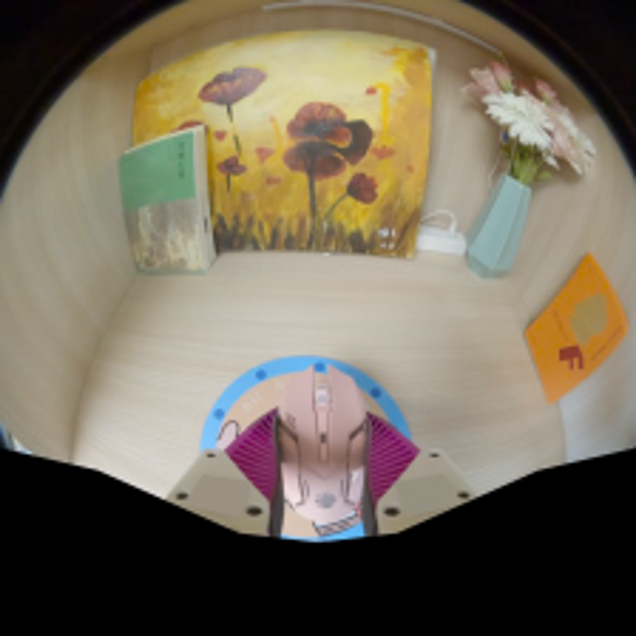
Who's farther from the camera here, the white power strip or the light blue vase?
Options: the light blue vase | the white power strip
the white power strip
